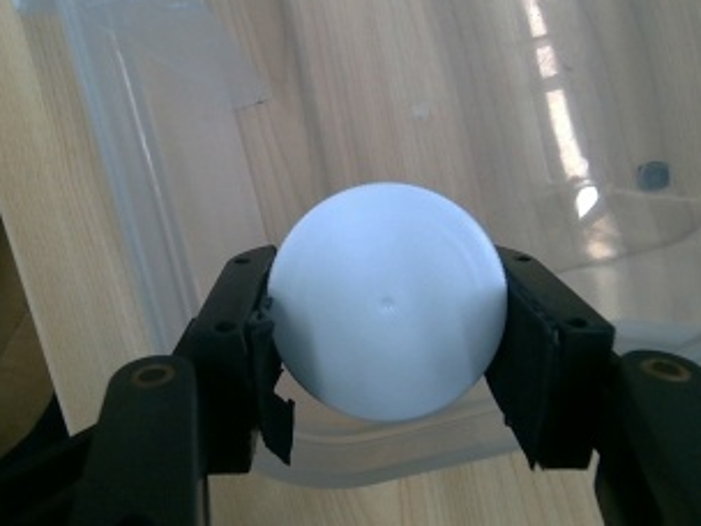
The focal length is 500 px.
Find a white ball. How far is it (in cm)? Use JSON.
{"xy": [388, 277], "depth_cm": 7.3}
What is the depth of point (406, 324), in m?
0.073
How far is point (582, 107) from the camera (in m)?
0.185
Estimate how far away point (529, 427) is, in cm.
6.9
